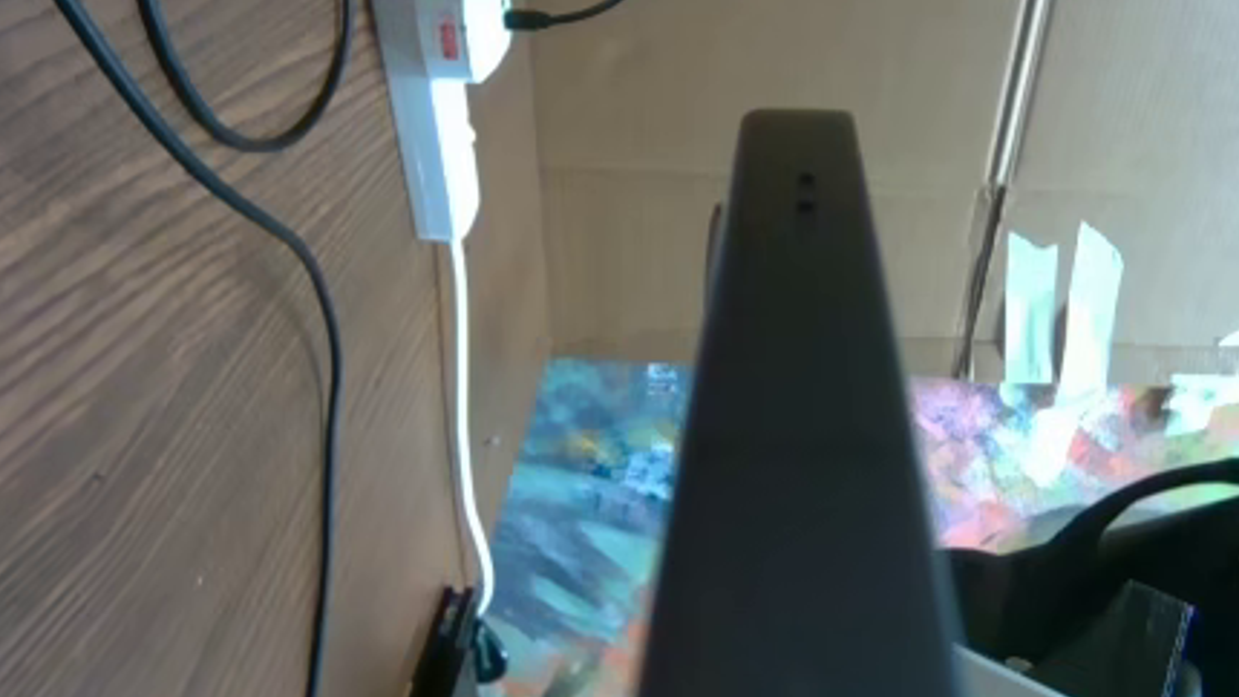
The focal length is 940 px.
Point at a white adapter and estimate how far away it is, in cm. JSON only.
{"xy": [436, 4], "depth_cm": 44.7}
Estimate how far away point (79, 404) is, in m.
0.258
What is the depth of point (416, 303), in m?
0.544
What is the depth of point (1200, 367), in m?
1.007
